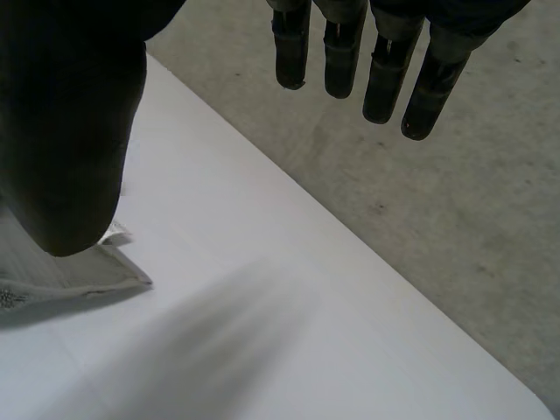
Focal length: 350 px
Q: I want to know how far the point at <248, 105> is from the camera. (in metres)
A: around 0.76 m
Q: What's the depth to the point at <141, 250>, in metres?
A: around 0.44 m
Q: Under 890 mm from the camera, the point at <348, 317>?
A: yes
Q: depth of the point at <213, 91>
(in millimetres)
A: around 797 mm
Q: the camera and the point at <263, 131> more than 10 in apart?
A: yes
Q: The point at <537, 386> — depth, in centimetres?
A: around 58 cm
